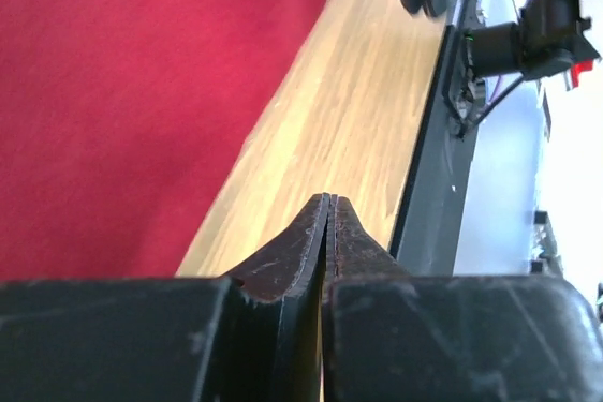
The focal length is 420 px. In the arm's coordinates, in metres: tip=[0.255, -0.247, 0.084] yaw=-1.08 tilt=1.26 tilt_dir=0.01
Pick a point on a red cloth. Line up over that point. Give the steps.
Red cloth: pixel (158, 12)
Where the gripper would land: (192, 204)
Gap right in the picture ≈ -0.023 m
Gap up in the picture ≈ 0.086 m
Picture right, in the arm's axes = (cos(yaw), sin(yaw)) = (cos(-1.08), sin(-1.08)) = (0.471, -0.882)
Picture up, in the arm's axes = (-sin(yaw), cos(yaw)) = (0.882, 0.471)
Move = gap right × picture right + gap up × picture up = -0.023 × (0.471, -0.882) + 0.086 × (0.882, 0.471) = (0.065, 0.061) m
New position = tip + move = (0.255, -0.247) + (0.065, 0.061) = (0.320, -0.186) m
Distance to move = √(0.065² + 0.061²) = 0.089 m
Lined up before moving (within 0.02 m)? 0.089 ≥ 0.02, so no
